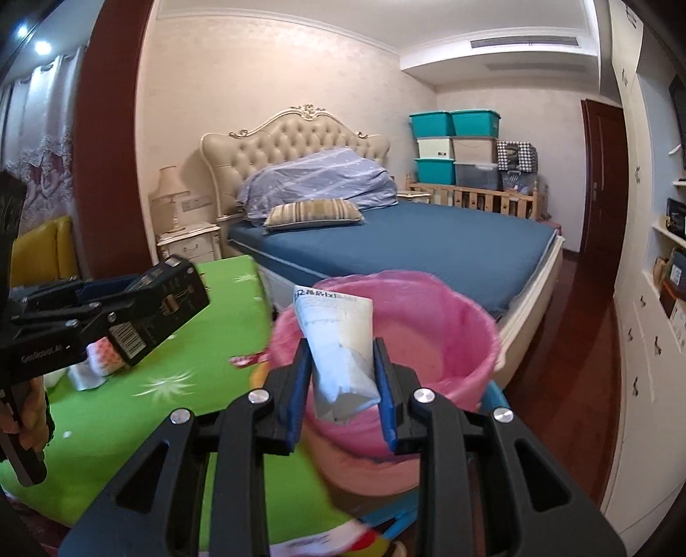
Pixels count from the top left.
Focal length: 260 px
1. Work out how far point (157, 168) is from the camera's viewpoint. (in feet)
5.1
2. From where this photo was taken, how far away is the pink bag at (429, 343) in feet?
1.2
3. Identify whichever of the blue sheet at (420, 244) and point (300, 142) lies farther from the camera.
point (300, 142)
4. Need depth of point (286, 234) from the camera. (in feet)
4.4
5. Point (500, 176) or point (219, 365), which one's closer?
point (219, 365)
